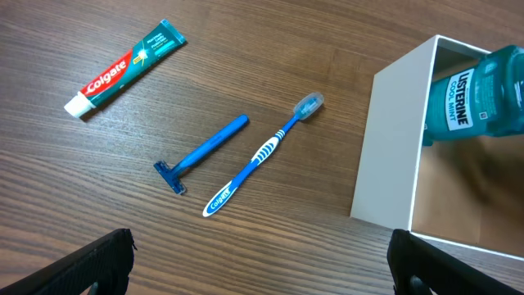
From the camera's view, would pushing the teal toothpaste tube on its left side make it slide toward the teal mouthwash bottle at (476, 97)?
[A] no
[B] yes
B
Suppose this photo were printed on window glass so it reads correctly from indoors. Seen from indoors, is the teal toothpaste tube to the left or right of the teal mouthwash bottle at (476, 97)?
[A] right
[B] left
B
